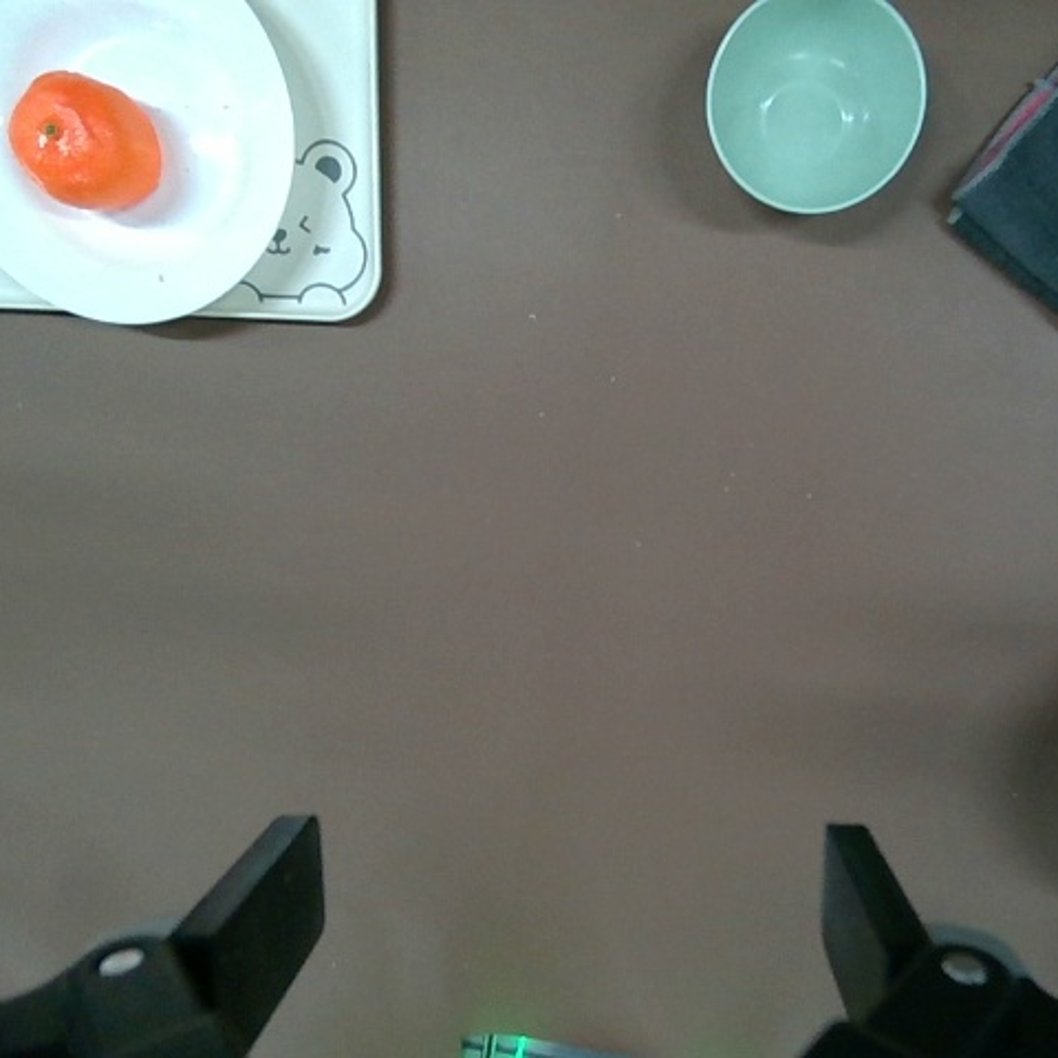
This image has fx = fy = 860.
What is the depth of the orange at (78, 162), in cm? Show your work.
Real size ≈ 7.4 cm
Edges: (59, 202), (115, 89)
Apparent size = sqrt((115 - 59)^2 + (202 - 89)^2) = 126 px
Distance = focal length * real size / apparent size = 860 * 7.4 / 126 = 50.5 cm
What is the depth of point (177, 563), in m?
0.60
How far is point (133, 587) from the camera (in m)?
0.60
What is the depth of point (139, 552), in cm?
59.7
